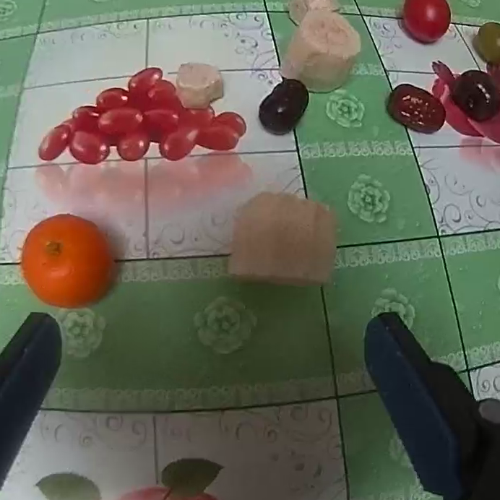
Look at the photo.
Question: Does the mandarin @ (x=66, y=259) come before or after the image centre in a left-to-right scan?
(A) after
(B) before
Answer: (B)

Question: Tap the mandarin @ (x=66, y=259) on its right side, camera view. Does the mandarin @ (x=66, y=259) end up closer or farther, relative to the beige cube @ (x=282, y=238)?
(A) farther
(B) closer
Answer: (A)

